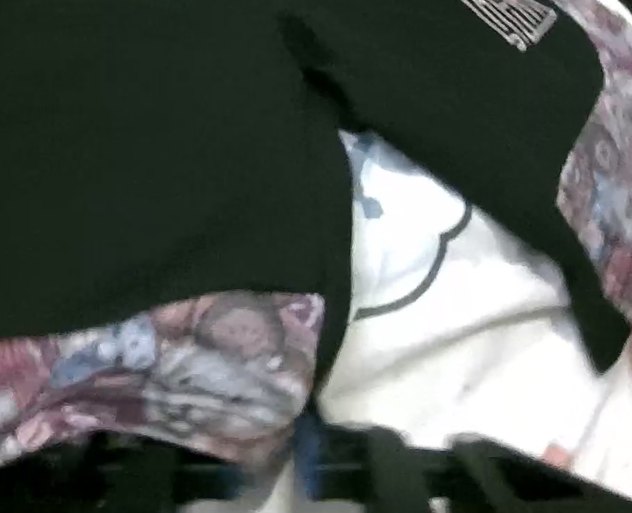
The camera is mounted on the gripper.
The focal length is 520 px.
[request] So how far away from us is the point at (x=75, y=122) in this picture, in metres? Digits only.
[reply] 0.177
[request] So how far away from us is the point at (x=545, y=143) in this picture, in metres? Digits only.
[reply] 0.244
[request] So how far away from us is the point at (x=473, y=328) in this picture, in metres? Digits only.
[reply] 0.200
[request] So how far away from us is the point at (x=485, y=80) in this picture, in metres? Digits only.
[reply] 0.253
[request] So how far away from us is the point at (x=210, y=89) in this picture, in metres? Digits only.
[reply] 0.188
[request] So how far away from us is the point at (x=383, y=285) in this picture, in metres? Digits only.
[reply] 0.193
